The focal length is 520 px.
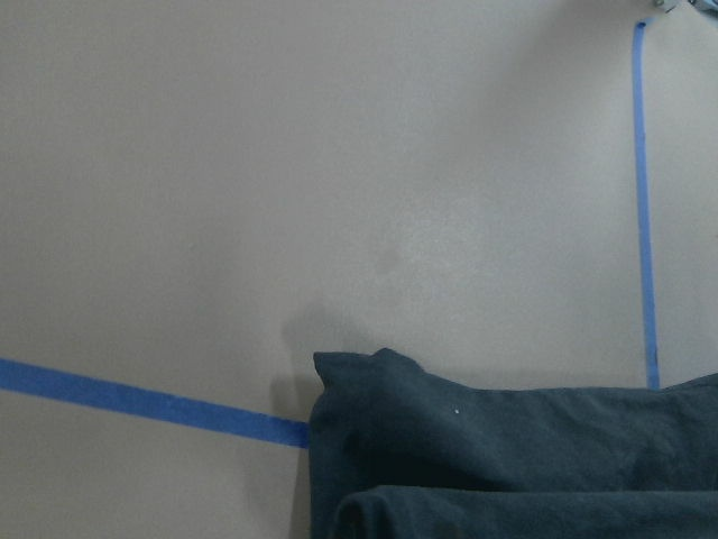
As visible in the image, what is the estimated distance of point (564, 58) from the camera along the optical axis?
35.5 centimetres

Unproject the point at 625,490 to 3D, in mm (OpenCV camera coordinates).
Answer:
(128, 105, 250)

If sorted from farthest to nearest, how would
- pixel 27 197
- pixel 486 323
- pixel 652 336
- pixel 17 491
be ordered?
pixel 652 336 → pixel 486 323 → pixel 27 197 → pixel 17 491

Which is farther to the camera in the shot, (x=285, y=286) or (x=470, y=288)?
(x=470, y=288)

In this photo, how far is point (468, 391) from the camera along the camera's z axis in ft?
0.792

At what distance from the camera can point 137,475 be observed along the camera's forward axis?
0.615ft

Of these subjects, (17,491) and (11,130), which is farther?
(11,130)

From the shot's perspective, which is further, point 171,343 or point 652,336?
point 652,336

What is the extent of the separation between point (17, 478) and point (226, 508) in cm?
7.1

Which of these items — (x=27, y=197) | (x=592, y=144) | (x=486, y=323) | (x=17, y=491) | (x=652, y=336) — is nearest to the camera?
(x=17, y=491)

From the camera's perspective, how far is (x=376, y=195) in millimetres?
263

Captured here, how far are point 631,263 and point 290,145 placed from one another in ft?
0.722

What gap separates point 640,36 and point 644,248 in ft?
0.600

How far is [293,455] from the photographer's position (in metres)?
0.211

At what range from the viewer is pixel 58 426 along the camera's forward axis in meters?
0.183

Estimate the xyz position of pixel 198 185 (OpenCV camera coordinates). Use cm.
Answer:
(-7.1, -3.8, 22.8)

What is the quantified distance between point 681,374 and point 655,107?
0.644 ft

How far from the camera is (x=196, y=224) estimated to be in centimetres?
22.3

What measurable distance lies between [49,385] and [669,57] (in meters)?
0.466

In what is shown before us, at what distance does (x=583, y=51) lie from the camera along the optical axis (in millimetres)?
366

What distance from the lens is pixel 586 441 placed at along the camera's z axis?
251 mm

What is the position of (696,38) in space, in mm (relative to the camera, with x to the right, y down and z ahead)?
(280, -195, 432)
